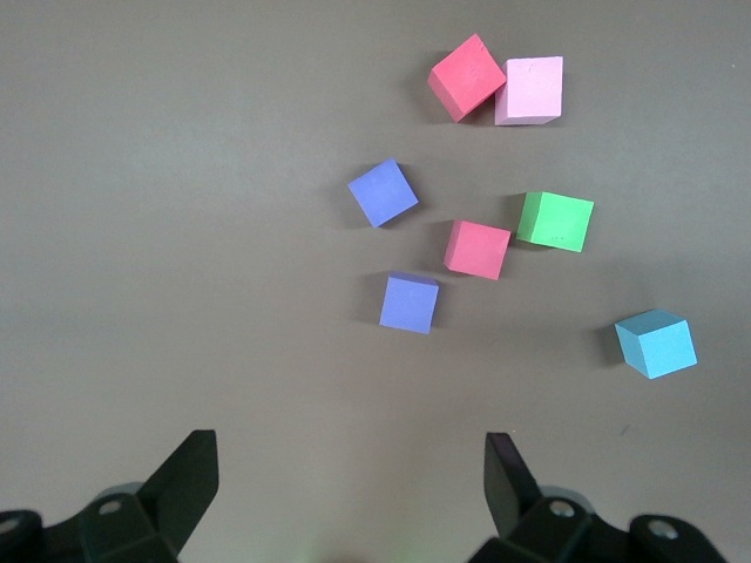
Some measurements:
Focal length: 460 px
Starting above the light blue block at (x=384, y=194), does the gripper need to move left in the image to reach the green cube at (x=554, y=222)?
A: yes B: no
B

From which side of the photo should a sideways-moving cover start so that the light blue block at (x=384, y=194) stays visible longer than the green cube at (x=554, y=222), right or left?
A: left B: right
B

